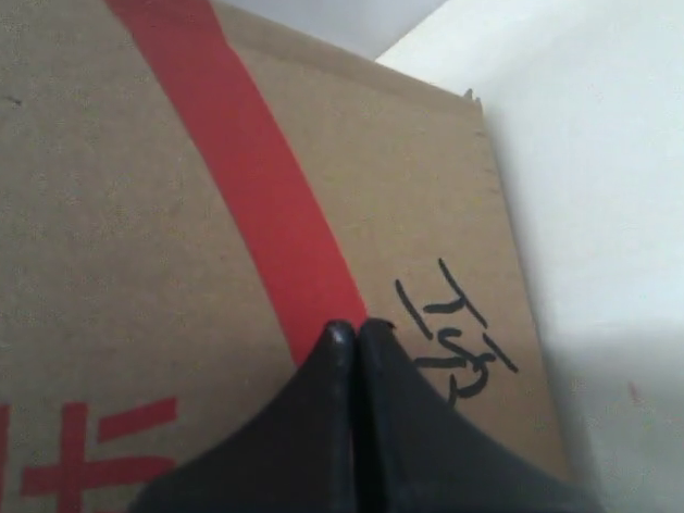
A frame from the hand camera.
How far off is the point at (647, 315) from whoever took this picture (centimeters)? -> approx. 16.0cm
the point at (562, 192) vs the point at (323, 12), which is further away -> the point at (323, 12)
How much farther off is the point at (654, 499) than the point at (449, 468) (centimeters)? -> approx. 9.0cm
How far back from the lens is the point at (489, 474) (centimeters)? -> approx. 6.1cm
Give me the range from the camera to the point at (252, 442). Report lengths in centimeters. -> approx. 6.8cm
